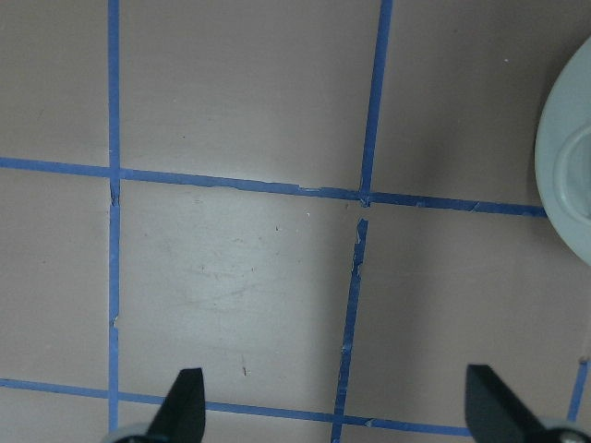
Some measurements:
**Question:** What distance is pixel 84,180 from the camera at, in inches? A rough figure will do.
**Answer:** Roughly 16 inches.

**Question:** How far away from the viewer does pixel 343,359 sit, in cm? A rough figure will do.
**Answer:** About 44 centimetres from the camera.

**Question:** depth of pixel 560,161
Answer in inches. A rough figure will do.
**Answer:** I'd estimate 11 inches.

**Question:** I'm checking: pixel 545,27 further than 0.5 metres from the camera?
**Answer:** Nope.

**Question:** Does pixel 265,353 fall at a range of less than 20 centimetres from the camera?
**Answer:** Nope.

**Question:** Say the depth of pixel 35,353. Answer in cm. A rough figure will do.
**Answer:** Looks like 45 centimetres.

